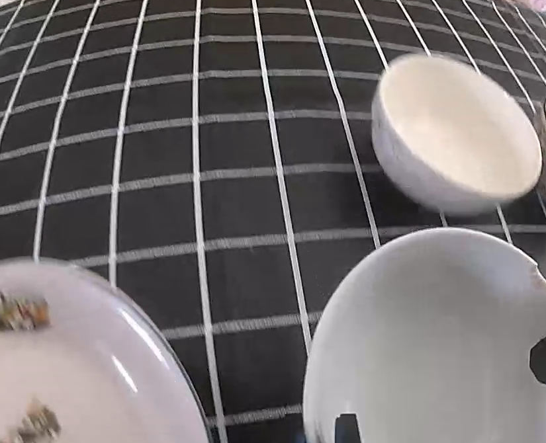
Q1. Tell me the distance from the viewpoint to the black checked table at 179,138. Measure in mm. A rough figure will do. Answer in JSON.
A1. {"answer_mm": 259}

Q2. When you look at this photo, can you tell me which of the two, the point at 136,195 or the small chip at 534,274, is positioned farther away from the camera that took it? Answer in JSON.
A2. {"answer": "point at 136,195"}

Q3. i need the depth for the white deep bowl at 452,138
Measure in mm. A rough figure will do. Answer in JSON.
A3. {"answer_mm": 256}

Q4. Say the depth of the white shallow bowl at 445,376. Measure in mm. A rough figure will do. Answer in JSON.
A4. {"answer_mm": 140}

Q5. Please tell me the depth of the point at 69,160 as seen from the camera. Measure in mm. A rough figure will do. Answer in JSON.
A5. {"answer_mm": 247}

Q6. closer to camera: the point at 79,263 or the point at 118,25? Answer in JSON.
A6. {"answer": "point at 79,263"}

